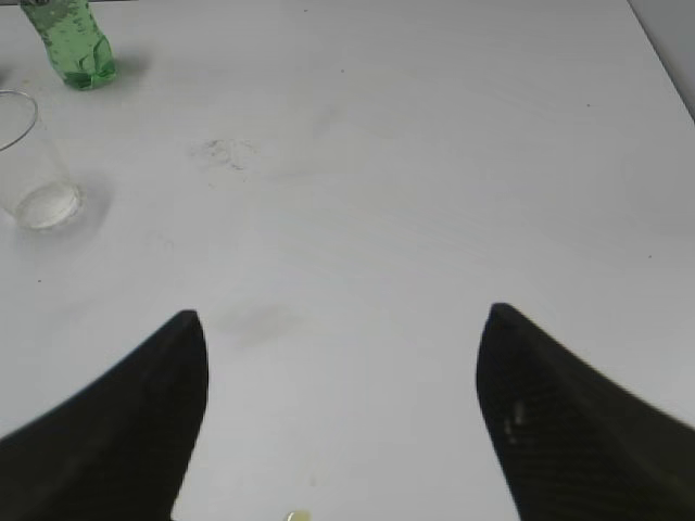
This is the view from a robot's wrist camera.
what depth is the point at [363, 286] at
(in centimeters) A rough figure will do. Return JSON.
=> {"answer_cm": 39}
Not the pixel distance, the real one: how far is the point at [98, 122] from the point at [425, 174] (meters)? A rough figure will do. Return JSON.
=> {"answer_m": 0.32}
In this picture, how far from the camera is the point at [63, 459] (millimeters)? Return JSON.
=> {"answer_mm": 66}
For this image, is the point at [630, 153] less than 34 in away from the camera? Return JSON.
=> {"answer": true}
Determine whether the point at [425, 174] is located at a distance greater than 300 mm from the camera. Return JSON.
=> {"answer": true}
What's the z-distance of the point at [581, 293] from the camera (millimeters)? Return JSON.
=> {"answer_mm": 380}
